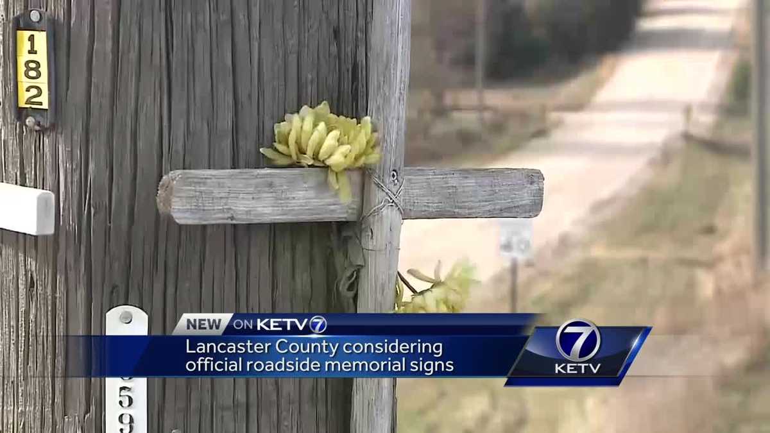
Question: Tell me the distance between the cross horizontal arm at <326, 204> and the yellow silk flower bunch at <326, 144>. In m, please.
Answer: 0.049 m.

Question: Estimate how far from the lens the yellow number plate is. In m, please.
Answer: 1.115 m.

Question: The yellow silk flower bunch at <326, 144> is how far from the camera, in m?
Answer: 1.102 m.

